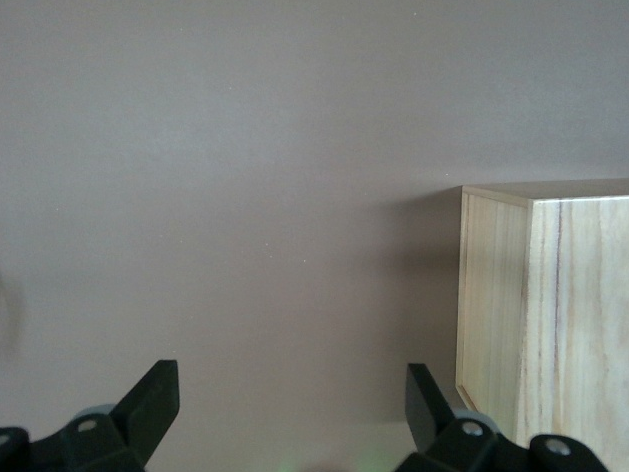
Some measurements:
How far from pixel 267,260 is the box at 553,315, in centimeters? No need to be exact. Return JSON.
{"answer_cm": 40}
How far would I have to move to get from pixel 304,406 to pixel 573,170 in a straight line, in centimeters? No need to be exact. Return JSON.
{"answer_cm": 58}
Report the depth value at the box at 553,315. (Unit: centimeters) No need to be exact. Return JSON.
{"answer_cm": 41}
I'd like the distance from the camera to pixel 573,170. (Unit: centimeters) No need to be exact. Return JSON.
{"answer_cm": 58}
Tell me how far it is between pixel 357,134 and pixel 104,191. (Unit: centimeters) No need to be exact. Return JSON.
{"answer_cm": 41}
Find out if pixel 304,406 is farther than 30 cm from the camera
Return JSON.
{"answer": true}
